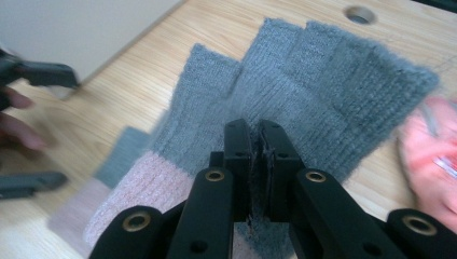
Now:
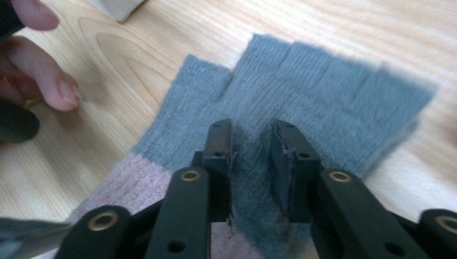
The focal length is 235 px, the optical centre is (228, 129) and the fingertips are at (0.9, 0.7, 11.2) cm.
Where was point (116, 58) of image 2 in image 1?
[60, 123]
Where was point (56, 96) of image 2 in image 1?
[33, 141]
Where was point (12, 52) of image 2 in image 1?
[1, 122]
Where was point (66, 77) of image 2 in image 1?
[35, 133]
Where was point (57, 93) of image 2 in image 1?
[33, 140]
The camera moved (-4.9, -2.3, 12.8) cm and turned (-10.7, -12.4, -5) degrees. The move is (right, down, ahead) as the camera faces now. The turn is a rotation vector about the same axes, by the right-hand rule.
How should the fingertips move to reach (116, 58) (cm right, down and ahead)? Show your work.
In image 1: (60, 123)
Lens distortion: small
Corrected for the turn = (60, 123) rotated by (10.7, 12.4, 5) degrees = (127, 70)
Parallax in y = 70 − 58 = 12 px
Pixels from centre = 70 − 129 = -59 px
Depth = (focal length × move down − pixels from centre × move ahead) ÷ parallax = (235 × (-2.3) − (-59) × 12.8) ÷ 12 = (-540.5 − (-755.2)) ÷ 12 = 214.7 ÷ 12 = 17.9 cm
Right of the camera = (x − centre x) × depth ÷ focal length = (116 − 228) × 17.9 ÷ 235 = -8.5 cm
Down from the camera = (y − centre y) × depth ÷ focal length = (58 − 129) × 17.9 ÷ 235 = -5.4 cm
Offset = (right, down, depth) − fingertips = (-8.5, -5.4, 17.9) − (0.9, 0.7, 11.2) = (-9.4, -6.1, 6.7) cm
Between the fingers? no
